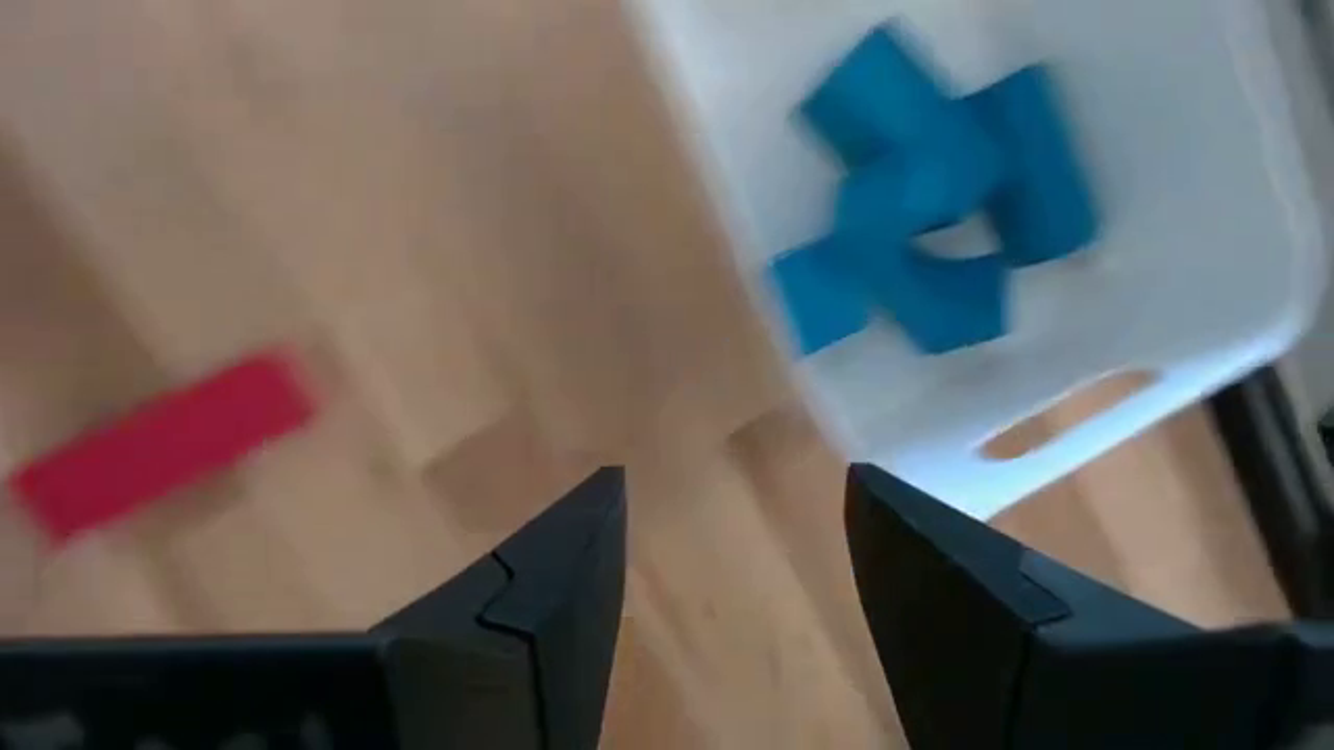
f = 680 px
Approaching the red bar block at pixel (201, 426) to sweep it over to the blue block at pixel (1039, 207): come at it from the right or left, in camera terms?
Left
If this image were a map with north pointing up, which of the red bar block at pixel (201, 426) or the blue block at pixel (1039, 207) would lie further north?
The blue block
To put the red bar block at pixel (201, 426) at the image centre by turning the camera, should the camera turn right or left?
Left
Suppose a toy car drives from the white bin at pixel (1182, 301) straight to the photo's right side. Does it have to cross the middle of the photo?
No
